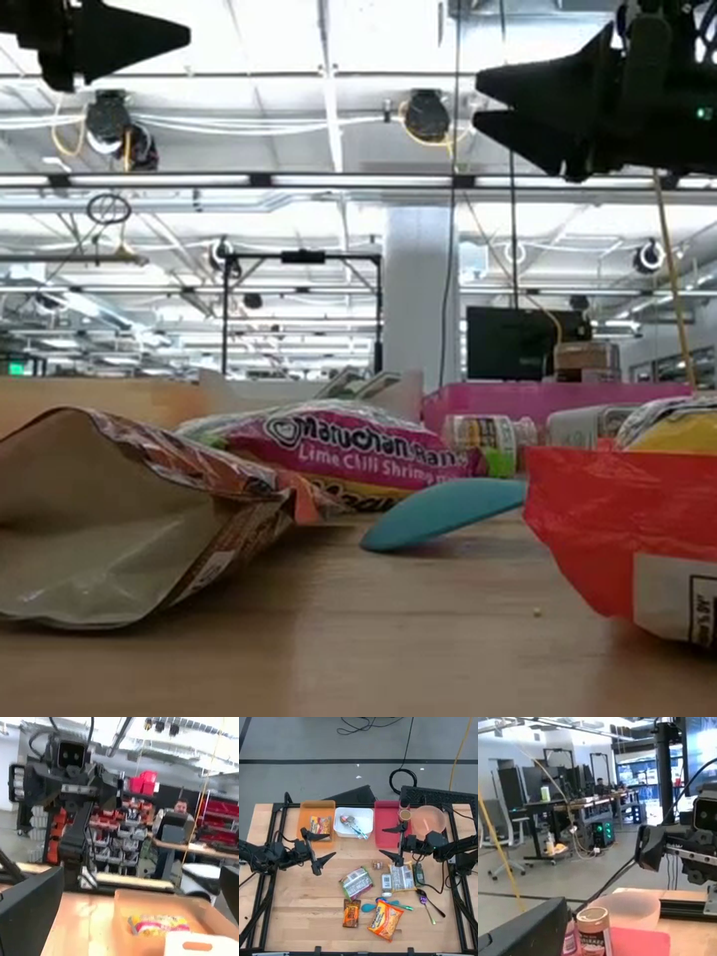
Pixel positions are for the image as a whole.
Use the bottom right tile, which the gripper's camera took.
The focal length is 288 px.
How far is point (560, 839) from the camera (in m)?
4.765
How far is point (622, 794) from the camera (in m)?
5.501
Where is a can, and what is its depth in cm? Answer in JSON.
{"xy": [595, 940], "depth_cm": 50.9}
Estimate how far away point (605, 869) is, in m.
3.890
